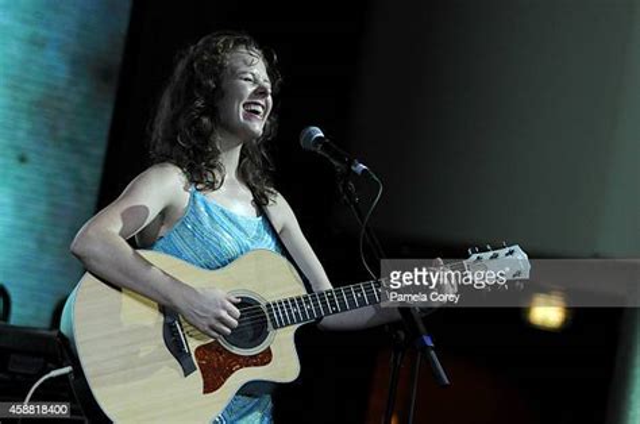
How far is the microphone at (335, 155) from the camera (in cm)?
587.5
